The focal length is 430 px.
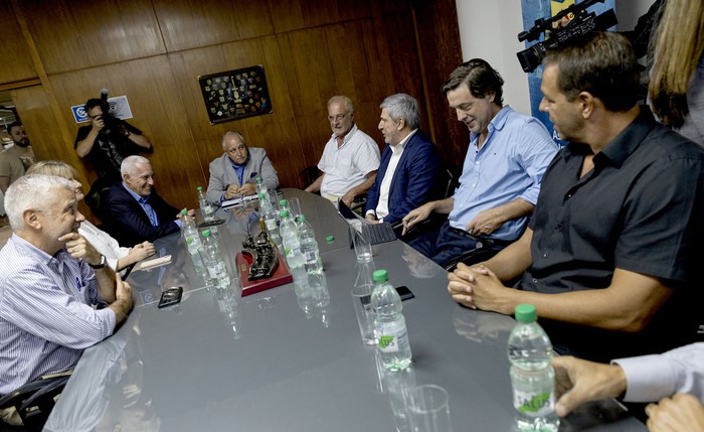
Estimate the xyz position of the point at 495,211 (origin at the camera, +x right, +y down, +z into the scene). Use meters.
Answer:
(0.69, -0.02, 2.07)

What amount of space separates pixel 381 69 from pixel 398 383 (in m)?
4.92

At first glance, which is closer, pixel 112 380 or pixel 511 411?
pixel 511 411

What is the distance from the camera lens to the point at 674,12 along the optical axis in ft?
3.84

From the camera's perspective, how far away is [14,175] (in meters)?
5.19

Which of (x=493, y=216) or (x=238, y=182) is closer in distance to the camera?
(x=493, y=216)

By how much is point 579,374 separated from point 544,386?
8cm

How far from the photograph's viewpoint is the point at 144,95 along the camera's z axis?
16.0 feet

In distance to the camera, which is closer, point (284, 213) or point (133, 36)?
point (284, 213)

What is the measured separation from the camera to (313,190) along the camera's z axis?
446cm

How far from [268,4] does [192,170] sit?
83.3 inches

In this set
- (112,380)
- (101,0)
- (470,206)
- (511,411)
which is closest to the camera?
(511,411)

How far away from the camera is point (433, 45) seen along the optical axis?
511cm

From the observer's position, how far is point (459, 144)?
16.6 feet

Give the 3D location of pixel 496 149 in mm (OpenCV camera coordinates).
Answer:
(730, -336, 2191)

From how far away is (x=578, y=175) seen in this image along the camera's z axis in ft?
4.59

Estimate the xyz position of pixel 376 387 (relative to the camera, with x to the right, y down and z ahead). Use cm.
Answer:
(6, 40, 100)

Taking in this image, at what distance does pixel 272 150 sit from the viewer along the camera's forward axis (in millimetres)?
5297

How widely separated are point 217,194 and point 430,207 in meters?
2.14

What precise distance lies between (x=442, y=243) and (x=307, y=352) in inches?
52.7

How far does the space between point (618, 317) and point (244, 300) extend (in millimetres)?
1216

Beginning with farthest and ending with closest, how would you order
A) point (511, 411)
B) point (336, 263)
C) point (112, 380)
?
point (336, 263)
point (112, 380)
point (511, 411)

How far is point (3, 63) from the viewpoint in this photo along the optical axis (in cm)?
458
